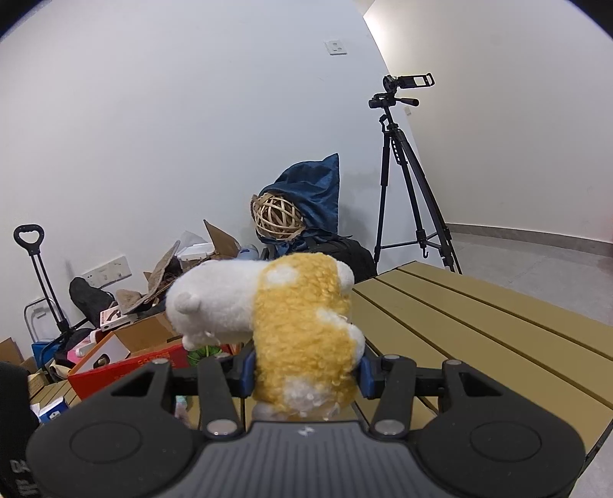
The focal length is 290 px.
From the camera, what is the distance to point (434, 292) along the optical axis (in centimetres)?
44.8

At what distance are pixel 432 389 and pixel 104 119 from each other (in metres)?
1.446

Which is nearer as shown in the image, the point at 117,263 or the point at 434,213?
the point at 434,213

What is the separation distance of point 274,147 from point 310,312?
1.114 m

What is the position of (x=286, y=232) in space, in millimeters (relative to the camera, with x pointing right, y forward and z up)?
(-77, 975, 154)

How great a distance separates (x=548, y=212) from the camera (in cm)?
148.9

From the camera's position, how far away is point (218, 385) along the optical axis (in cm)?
7.7

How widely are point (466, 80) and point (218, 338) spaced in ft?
8.306

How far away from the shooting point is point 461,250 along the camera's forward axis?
2.111 metres

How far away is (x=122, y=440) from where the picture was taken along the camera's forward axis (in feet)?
0.143

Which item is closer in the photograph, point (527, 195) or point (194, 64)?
point (194, 64)

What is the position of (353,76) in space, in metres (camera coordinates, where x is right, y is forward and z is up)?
(0.208, 1.084, 0.941)

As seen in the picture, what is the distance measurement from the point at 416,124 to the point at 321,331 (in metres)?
2.961

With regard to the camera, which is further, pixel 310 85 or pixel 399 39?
pixel 399 39

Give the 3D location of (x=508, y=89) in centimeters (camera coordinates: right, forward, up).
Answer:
(143.9, 131.8, 135.0)

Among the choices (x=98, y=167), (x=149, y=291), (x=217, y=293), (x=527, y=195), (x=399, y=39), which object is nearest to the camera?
(x=217, y=293)

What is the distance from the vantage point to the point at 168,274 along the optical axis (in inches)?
31.65

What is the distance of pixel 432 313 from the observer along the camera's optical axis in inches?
15.14

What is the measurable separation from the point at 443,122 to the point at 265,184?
1.981m

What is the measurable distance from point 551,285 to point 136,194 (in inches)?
80.65

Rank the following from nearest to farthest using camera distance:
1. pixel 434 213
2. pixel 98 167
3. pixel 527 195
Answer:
pixel 434 213
pixel 98 167
pixel 527 195

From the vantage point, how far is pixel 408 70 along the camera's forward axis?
206.3 centimetres

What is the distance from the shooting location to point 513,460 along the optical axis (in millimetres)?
37
